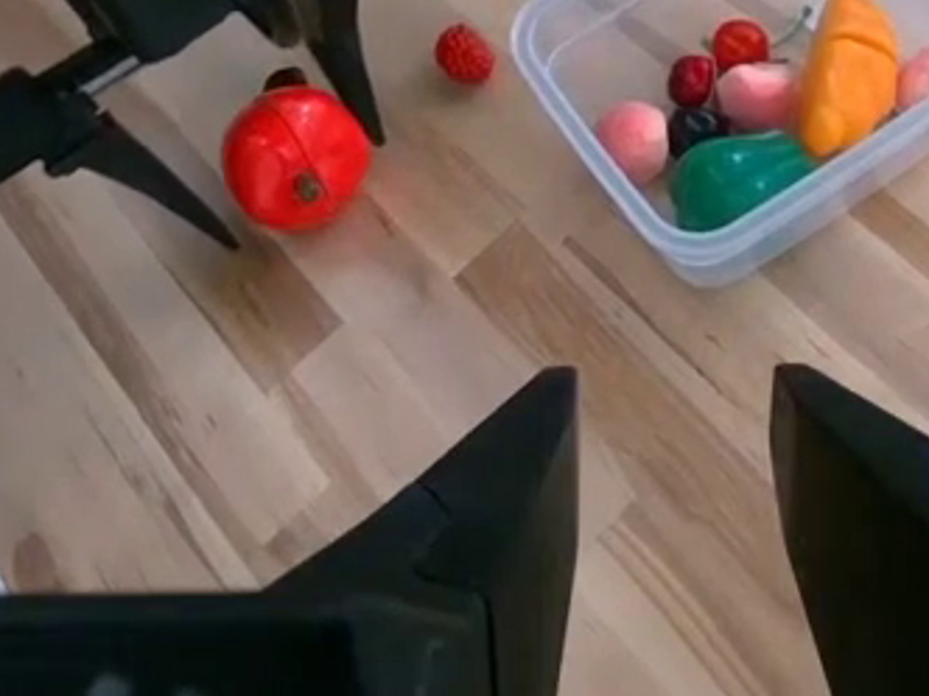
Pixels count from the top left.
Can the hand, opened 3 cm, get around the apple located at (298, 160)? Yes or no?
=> No
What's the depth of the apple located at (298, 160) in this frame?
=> Depth: 36.5 cm.
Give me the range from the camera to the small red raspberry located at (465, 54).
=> Estimated at 40.7 cm.
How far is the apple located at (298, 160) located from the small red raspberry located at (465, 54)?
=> Best guess: 9.0 cm.
